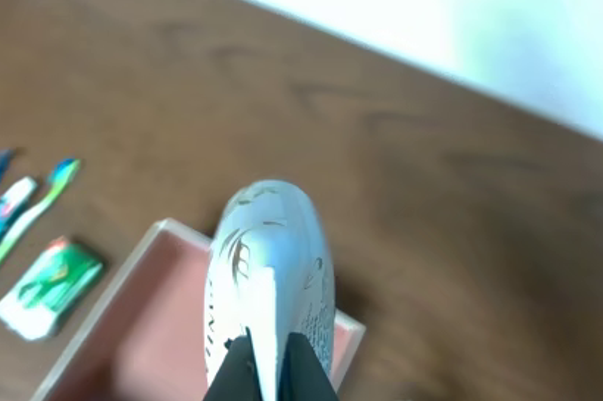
### depth from camera for the green packet
Reply in plain English.
Close to 0.46 meters.

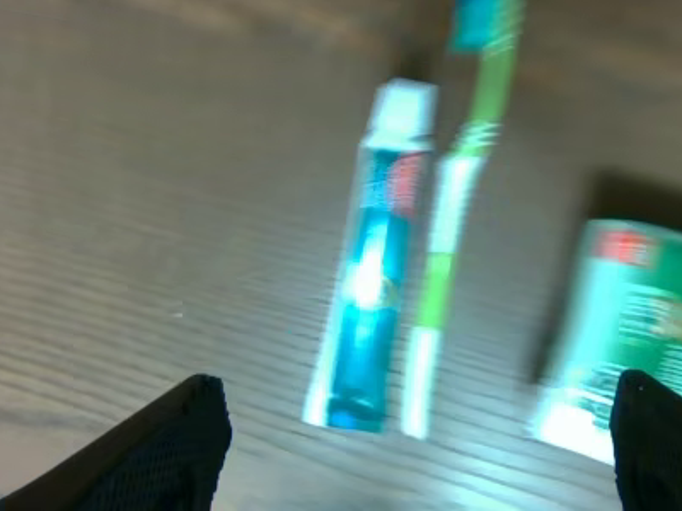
### depth from camera for the green packet
Reply in plain English.
Close to 0.18 meters.

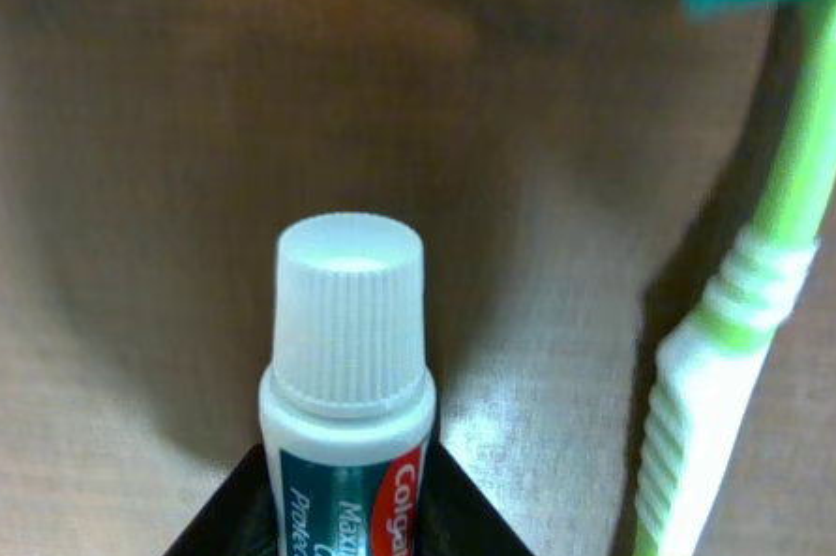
### depth from camera for the toothpaste cap
Reply in plain English.
Close to 0.07 meters.

